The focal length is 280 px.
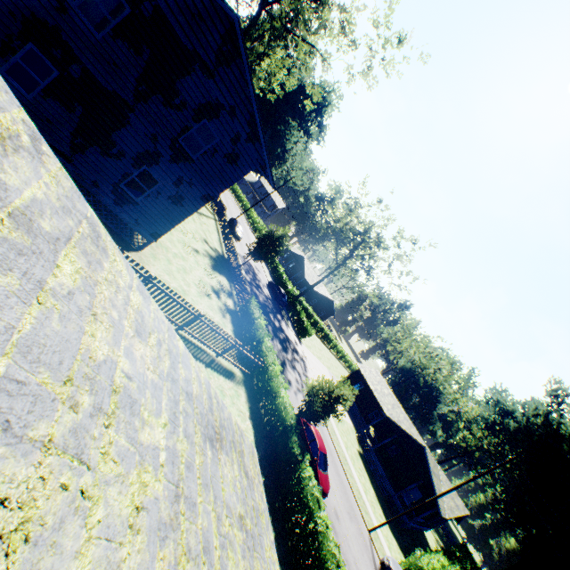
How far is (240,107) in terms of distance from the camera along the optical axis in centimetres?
1287

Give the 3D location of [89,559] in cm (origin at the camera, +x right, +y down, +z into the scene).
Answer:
(-86, 122, 126)

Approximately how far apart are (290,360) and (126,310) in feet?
94.6

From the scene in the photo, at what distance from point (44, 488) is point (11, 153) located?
5.74ft

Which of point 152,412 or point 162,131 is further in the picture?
point 162,131

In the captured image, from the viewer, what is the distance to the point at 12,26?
963 centimetres

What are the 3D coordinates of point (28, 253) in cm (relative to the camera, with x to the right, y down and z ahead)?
(-136, -17, 151)

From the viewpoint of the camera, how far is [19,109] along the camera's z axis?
6.04 feet

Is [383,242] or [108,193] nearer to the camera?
[108,193]

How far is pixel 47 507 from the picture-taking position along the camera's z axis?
115cm

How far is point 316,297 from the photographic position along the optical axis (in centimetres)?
6469

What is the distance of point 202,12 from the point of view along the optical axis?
35.2ft

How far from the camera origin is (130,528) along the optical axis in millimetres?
1574

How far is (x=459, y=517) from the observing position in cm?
3819

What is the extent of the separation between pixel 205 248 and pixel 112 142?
14318mm

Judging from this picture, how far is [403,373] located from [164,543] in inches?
2914

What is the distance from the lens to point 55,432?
1307 millimetres

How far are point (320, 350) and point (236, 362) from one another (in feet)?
118

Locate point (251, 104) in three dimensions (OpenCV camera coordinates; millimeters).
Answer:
(-1515, -8182, 12930)

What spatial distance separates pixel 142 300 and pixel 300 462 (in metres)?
15.0

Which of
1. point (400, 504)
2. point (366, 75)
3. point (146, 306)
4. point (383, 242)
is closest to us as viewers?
point (146, 306)

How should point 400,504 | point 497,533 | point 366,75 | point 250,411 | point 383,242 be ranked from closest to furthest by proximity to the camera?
point 250,411, point 366,75, point 400,504, point 383,242, point 497,533
